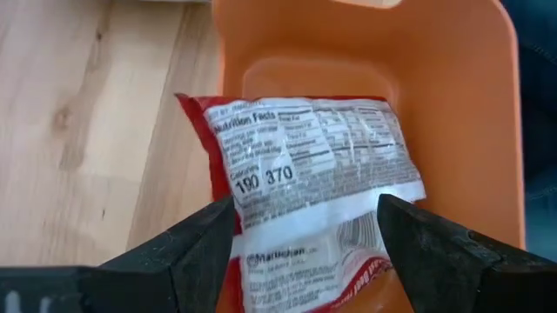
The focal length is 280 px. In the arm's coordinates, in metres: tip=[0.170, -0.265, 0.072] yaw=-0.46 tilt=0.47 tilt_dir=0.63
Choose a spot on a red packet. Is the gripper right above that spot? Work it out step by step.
Red packet: pixel (304, 177)
Where the gripper would land: (299, 205)
Gap right in the image ≈ 0.003 m
Gap up in the image ≈ 0.012 m
Image right, in the arm's axes = (cos(yaw), sin(yaw)) = (cos(-0.46), sin(-0.46)) = (0.896, -0.444)
Image up, in the arm's axes = (-sin(yaw), cos(yaw)) = (0.444, 0.896)
Move = gap right × image right + gap up × image up = 0.003 × (0.896, -0.444) + 0.012 × (0.444, 0.896) = (0.008, 0.009) m
Goal = tip + move = (0.170, -0.265) + (0.008, 0.009) = (0.178, -0.256) m
Length of the move = √(0.008² + 0.009²) = 0.012 m
Lined up (within 0.02 m)? 0.012 < 0.02, so yes
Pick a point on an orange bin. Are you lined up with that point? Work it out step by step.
Orange bin: pixel (452, 113)
Where the gripper would land: (299, 205)
Gap right in the image ≈ 0.089 m
Gap up in the image ≈ 0.046 m
Image right, in the arm's axes = (cos(yaw), sin(yaw)) = (cos(-0.46), sin(-0.46)) = (0.896, -0.444)
Image up, in the arm's axes = (-sin(yaw), cos(yaw)) = (0.444, 0.896)
Move = gap right × image right + gap up × image up = 0.089 × (0.896, -0.444) + 0.046 × (0.444, 0.896) = (0.100, 0.002) m
Goal = tip + move = (0.170, -0.265) + (0.100, 0.002) = (0.270, -0.263) m
Length of the move = √(0.100² + 0.002²) = 0.100 m
Lined up (within 0.02 m)? 0.100 ≥ 0.02, so no
